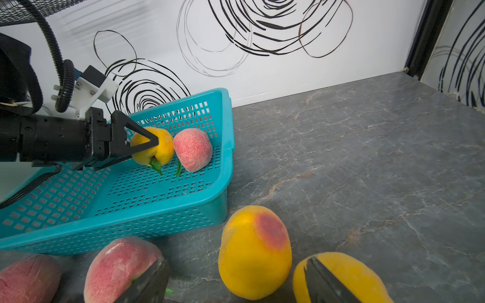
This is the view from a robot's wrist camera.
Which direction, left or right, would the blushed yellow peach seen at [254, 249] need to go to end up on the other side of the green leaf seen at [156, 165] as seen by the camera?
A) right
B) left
B
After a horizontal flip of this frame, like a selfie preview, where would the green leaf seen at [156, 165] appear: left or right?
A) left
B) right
B
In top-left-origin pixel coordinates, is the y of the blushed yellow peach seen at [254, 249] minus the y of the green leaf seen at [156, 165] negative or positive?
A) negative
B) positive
B
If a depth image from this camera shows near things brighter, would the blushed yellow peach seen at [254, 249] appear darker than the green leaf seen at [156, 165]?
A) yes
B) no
B
